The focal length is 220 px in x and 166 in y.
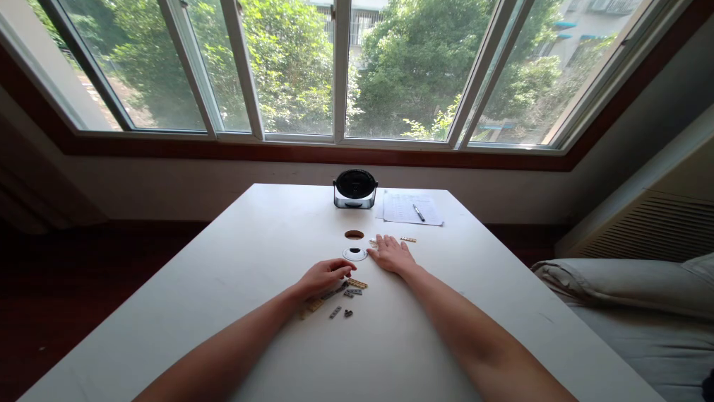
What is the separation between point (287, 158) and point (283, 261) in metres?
1.258

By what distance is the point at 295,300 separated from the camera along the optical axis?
371 millimetres

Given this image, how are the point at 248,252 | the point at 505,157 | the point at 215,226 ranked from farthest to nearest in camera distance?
the point at 505,157 → the point at 215,226 → the point at 248,252

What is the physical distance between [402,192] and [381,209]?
22.8 cm

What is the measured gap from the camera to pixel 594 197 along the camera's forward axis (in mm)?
1987

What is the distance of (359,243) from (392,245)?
9.7cm

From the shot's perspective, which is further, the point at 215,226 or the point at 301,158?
the point at 301,158

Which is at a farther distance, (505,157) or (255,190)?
(505,157)

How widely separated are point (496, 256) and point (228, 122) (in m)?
8.477

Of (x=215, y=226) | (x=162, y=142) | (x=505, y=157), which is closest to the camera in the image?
(x=215, y=226)

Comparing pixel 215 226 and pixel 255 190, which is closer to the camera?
pixel 215 226

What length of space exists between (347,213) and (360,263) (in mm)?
316

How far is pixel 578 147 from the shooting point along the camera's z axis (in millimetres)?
1601

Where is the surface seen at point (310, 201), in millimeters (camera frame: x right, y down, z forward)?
(-194, 3, 924)

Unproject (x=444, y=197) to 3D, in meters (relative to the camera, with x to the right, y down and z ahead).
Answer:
(0.386, -0.015, 0.992)

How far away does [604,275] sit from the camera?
872 millimetres

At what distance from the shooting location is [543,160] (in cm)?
165.2

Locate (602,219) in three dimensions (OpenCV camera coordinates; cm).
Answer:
(169.8, 17.2, 154.2)

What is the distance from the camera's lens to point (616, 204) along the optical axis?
5.081 ft

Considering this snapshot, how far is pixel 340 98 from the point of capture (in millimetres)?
1228

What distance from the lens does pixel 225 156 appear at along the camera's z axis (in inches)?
57.29

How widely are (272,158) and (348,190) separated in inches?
41.58

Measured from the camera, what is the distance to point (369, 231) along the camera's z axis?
2.274ft
